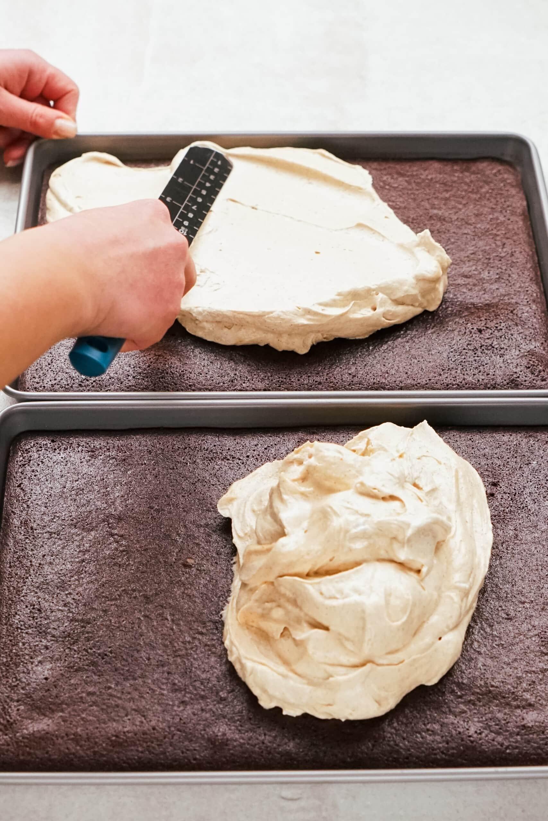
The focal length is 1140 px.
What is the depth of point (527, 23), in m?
0.99
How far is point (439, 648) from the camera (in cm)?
59.9
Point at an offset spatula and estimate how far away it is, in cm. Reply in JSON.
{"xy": [183, 217], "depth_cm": 75.4}
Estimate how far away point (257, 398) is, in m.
0.70
